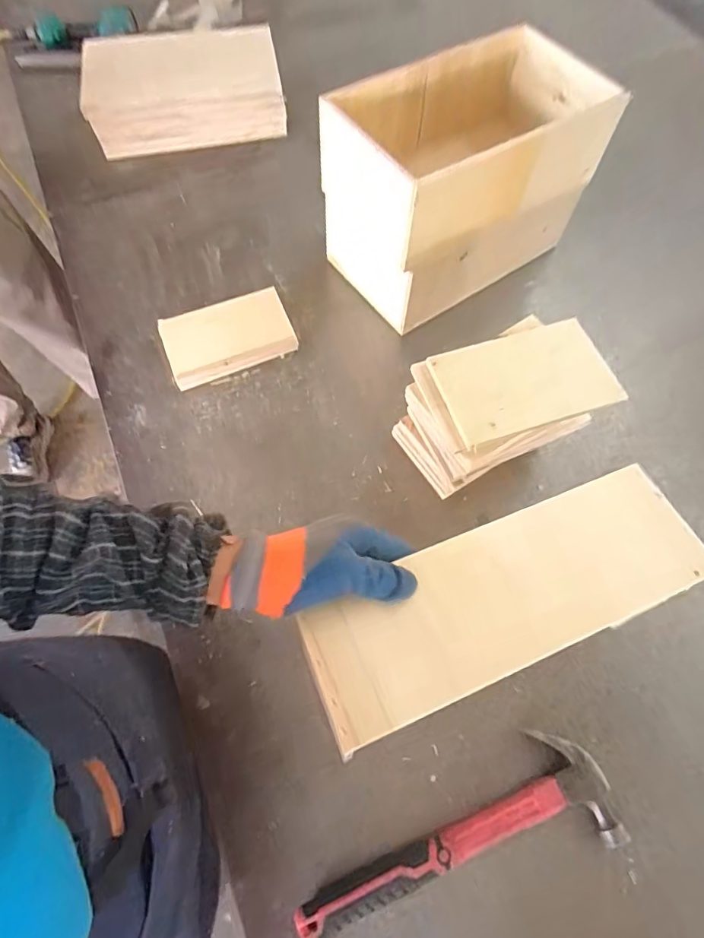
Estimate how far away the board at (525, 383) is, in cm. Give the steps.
Edge pixels: (445, 406), (602, 356)
Actual span: about 17.7 cm
Span in the image = sqrt((602 - 445)^2 + (406 - 356)^2) = 165 px
Focal length: about 500 px
Depth = focal length * actual span / span in the image = 500 * 17.7 / 165 = 53.6 cm
